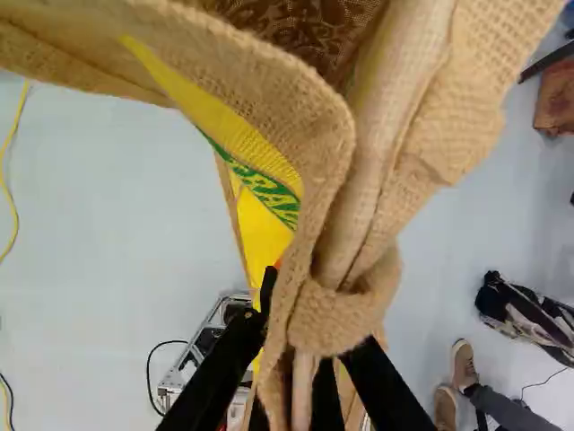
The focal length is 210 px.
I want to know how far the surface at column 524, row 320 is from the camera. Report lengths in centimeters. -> 91.7 centimeters
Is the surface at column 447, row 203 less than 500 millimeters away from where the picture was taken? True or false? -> False
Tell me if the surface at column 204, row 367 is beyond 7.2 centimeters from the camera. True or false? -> True
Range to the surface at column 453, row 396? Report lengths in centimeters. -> 113.2 centimeters
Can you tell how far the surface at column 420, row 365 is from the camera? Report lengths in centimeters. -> 117.4 centimeters
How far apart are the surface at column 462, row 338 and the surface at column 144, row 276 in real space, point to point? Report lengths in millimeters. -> 1709 millimeters
